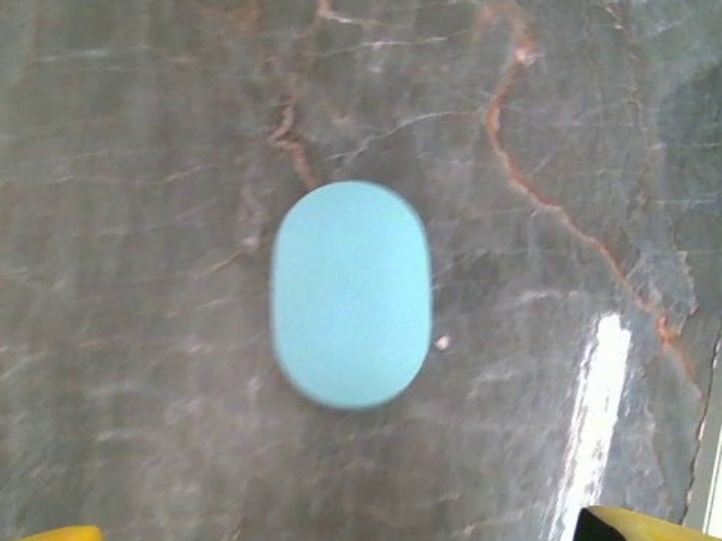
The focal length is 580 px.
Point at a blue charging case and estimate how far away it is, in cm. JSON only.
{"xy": [351, 297], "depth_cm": 14.7}
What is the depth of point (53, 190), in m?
0.18
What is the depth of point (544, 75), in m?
0.18
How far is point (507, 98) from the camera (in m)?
0.18
